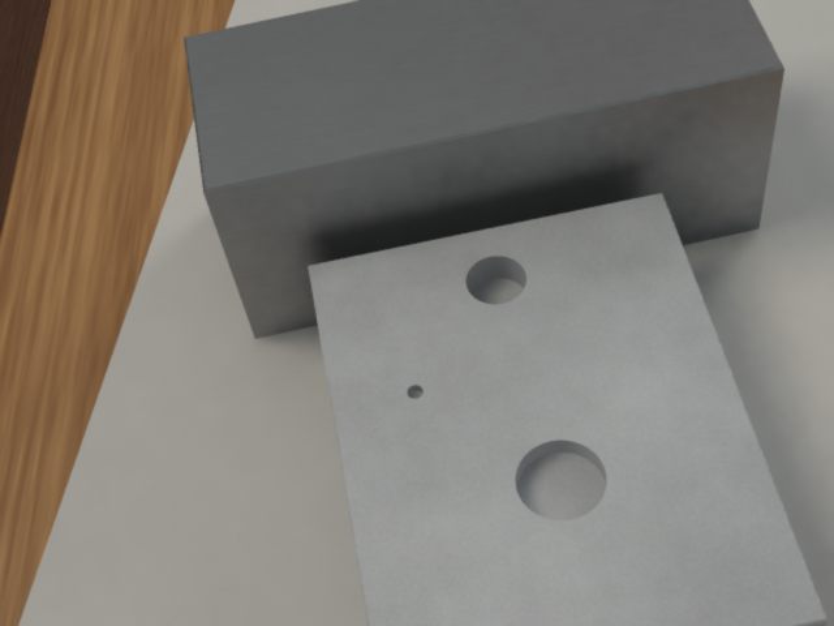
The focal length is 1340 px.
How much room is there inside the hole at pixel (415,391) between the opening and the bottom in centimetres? About 0.3 cm
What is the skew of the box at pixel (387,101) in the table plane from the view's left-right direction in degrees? About 11°
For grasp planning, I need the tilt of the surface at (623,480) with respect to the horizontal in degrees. About 0°
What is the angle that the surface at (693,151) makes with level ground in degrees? About 90°
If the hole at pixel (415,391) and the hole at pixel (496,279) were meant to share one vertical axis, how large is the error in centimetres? About 4.6 cm
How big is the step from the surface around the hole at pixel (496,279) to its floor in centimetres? About 1.1 cm
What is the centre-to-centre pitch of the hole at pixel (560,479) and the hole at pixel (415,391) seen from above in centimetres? About 5.1 cm
